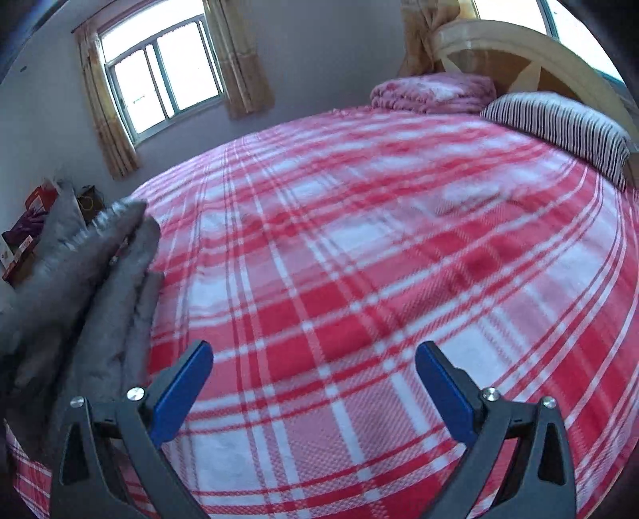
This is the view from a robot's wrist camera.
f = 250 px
please estimate depth for the folded pink blanket
Answer:
approximately 0.693 meters
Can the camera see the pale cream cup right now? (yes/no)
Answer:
no
